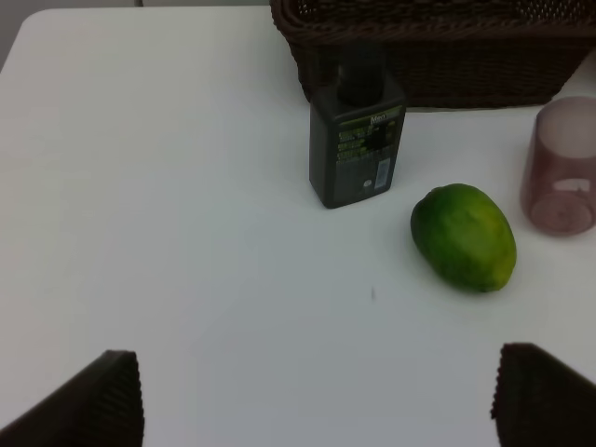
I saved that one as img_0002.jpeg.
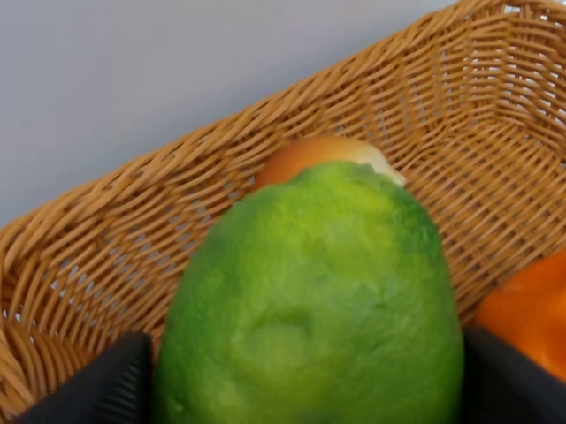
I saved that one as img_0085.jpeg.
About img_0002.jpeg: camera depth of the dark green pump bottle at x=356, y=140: 347 mm
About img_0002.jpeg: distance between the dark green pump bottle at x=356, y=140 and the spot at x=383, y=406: 155 mm
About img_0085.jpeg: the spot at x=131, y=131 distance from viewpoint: 284 mm
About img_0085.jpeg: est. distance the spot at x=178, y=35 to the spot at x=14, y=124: 88 mm
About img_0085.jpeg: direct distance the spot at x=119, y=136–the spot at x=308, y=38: 119 mm
